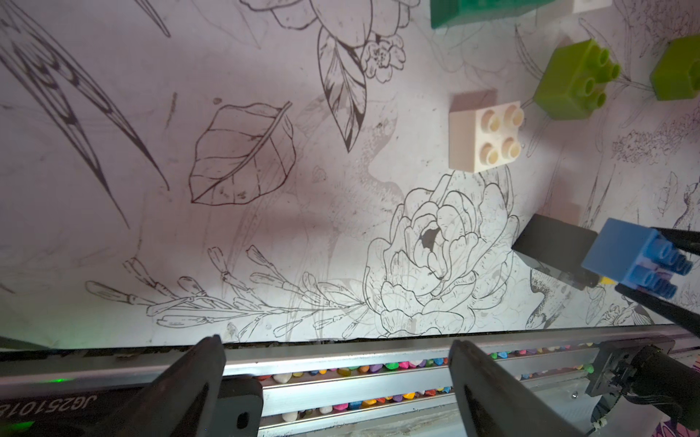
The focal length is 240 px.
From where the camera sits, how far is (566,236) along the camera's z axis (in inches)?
6.74

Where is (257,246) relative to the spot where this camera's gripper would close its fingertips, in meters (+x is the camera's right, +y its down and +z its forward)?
(-0.042, -0.035, 0.031)

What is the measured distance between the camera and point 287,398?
15.7 centimetres

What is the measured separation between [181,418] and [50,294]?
0.087 meters

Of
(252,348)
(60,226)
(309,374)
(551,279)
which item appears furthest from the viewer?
(551,279)

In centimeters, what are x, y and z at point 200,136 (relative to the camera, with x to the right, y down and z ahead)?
(-5.9, -3.1, 10.5)

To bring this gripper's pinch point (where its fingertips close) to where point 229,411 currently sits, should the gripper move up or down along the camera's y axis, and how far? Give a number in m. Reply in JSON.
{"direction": "down", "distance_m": 0.049}

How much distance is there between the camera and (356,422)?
185 millimetres

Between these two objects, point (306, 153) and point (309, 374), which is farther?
point (309, 374)

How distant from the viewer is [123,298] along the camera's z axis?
0.366ft

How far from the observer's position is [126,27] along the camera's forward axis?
89 mm

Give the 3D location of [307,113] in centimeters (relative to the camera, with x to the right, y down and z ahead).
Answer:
(-1.5, -4.5, 11.7)

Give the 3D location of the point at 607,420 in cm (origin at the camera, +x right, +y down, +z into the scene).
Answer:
(39.9, 28.5, 36.5)

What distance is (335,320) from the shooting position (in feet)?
0.510

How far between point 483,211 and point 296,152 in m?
0.138

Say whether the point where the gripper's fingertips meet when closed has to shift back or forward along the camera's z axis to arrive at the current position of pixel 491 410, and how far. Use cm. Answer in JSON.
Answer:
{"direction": "back", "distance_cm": 1.7}

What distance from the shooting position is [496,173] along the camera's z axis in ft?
0.553

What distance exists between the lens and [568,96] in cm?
14.7

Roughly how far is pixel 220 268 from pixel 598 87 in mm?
243

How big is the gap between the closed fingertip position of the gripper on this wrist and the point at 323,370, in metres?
0.087

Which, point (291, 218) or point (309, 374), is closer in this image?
point (291, 218)

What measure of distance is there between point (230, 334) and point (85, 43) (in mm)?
130

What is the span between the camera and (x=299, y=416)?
171 millimetres

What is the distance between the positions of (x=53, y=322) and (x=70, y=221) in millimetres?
44

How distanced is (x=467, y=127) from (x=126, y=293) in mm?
186

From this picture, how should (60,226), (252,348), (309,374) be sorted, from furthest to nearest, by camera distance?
(309,374) → (252,348) → (60,226)

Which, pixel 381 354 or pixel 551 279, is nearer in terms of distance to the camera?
pixel 381 354
